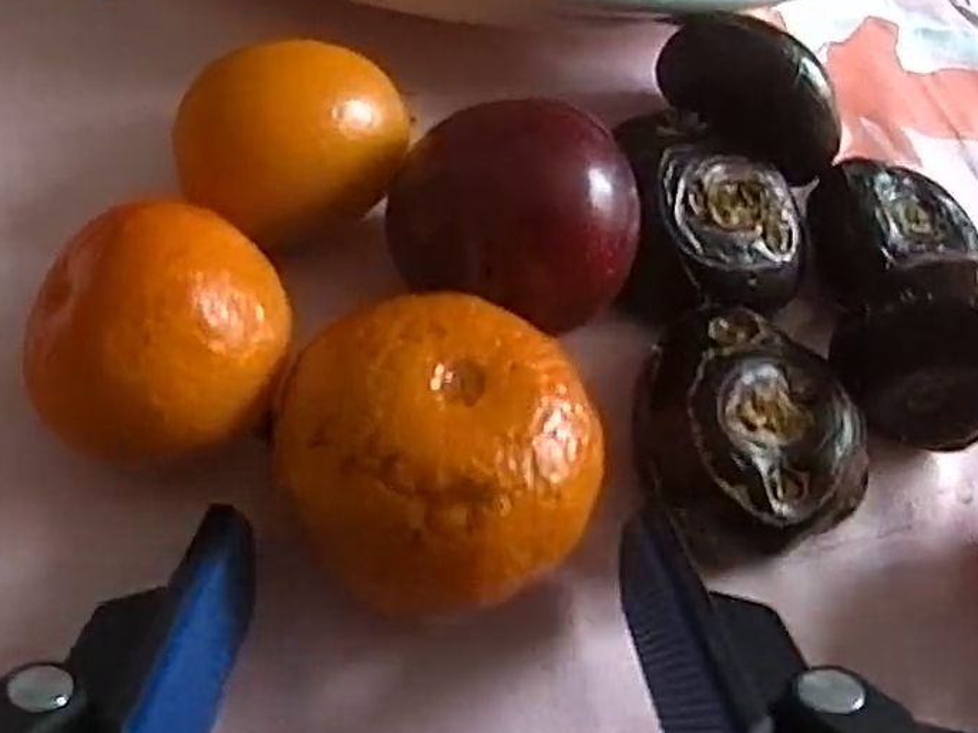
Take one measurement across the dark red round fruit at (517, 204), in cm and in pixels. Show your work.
True size ≈ 3.8 cm
Opposite edges: (401, 167), (636, 242)
Size in pixels = √((636 − 401)² + (242 − 167)²) = 247 px
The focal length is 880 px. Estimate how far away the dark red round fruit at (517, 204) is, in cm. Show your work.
Distance from the camera = focal length × true size / size in pixels = 880 × 3.8 / 247 = 13.5 cm
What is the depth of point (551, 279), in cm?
13.1
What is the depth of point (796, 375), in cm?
13.5
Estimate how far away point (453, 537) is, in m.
0.10
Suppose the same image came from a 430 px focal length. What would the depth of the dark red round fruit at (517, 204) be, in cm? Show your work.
Distance from the camera = focal length × true size / size in pixels = 430 × 3.8 / 247 = 6.6 cm
